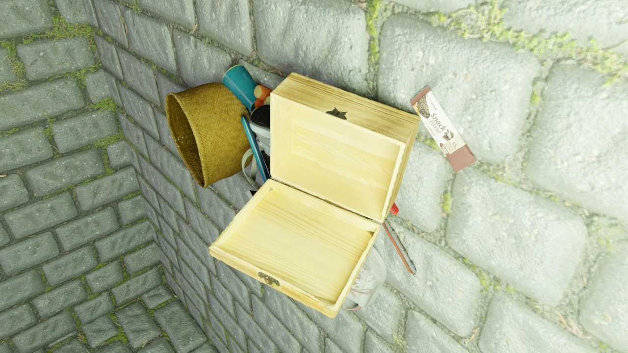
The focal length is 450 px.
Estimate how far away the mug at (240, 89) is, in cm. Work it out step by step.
Endpoints: (223, 76), (254, 108)
Physical size ≈ 12.6 cm
Apparent size = √((254 - 223)² + (108 - 76)²) = 45 px
Distance = focal length × physical size / apparent size = 450 × 12.6 / 45 = 126.0 cm
